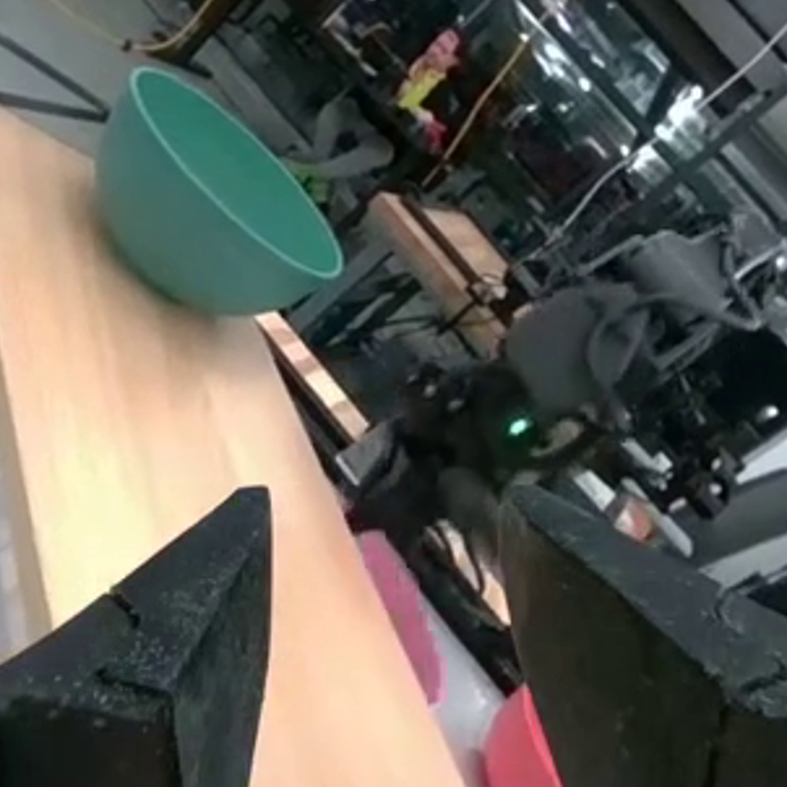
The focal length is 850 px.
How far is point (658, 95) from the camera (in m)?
3.670
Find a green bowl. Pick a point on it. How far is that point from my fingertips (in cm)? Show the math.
Where the fingertips would meet: pixel (388, 526), depth ~ 11.0 cm
Green bowl: pixel (217, 230), depth ~ 40.8 cm
Ahead = object depth - fingertip depth = 40.8 - 11.0 = 29.8 cm
Right of the fingertips ~ -5.5 cm
Down from the fingertips ~ -9.0 cm
Distance = sqrt(ahead**2 + right**2 + down**2) = sqrt(29.8**2 + (-5.5)**2 + (-9.0)**2) = 31.6 cm
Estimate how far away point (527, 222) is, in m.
3.591
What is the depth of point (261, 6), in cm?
391.6
